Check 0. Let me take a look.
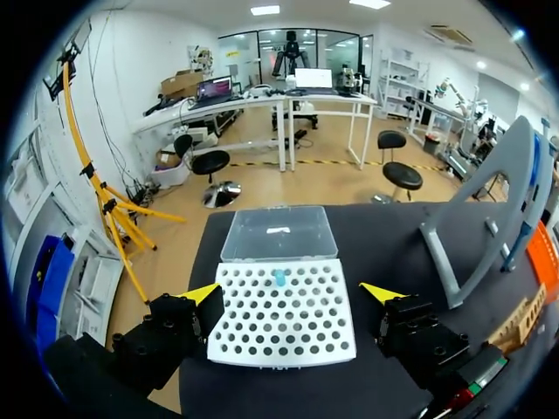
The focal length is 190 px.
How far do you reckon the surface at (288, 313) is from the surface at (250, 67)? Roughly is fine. 568cm
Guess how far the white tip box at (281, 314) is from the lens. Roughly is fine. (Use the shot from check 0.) 15cm
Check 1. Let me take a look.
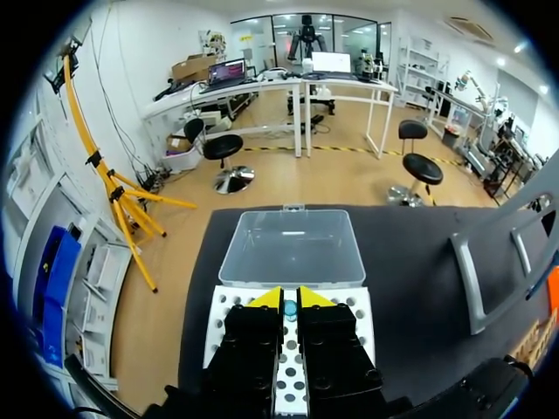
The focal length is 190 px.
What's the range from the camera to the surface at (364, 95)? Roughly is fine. 309cm
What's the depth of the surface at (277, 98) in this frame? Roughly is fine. 307cm
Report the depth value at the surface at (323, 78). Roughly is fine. 111cm
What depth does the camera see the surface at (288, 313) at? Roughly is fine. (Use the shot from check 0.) 15cm
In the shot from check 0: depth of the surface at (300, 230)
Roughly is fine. 28cm
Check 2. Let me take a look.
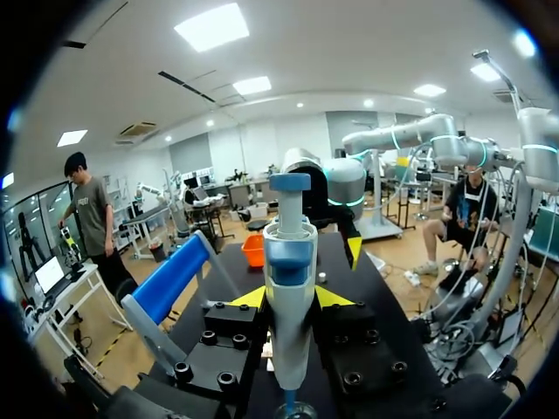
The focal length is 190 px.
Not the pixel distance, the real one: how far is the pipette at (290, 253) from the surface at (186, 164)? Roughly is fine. 657cm
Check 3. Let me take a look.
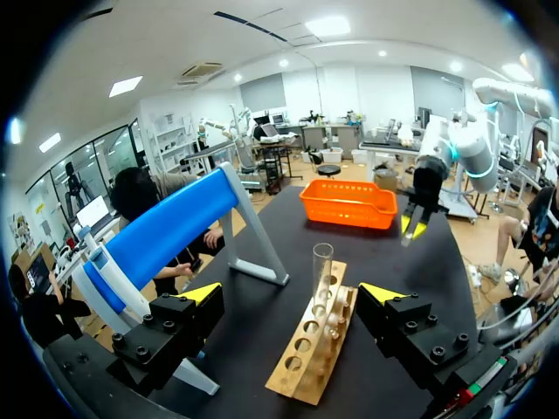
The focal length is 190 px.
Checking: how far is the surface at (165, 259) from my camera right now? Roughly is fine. 19cm
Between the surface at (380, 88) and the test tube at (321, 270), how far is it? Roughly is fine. 527cm
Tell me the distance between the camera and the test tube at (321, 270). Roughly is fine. 18cm
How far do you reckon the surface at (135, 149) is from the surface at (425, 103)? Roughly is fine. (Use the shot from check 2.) 793cm
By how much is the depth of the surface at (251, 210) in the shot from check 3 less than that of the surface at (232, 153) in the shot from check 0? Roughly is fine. 182cm
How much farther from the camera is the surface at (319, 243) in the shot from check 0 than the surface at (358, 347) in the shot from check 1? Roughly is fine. 20cm
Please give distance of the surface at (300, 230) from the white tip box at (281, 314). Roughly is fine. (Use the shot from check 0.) 15cm
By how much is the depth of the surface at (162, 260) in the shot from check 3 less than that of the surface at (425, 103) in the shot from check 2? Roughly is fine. 294cm
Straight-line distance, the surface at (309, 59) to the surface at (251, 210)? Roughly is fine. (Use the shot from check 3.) 489cm
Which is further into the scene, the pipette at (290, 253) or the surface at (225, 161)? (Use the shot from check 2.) the surface at (225, 161)
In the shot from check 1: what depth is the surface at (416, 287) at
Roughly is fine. 19cm
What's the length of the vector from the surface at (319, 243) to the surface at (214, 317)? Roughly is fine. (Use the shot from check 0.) 19cm
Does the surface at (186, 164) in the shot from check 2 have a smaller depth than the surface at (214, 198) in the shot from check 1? no
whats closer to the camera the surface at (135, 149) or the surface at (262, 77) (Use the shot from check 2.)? the surface at (262, 77)
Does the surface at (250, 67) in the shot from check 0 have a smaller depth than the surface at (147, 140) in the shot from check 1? no
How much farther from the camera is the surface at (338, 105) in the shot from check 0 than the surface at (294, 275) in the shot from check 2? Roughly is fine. 356cm
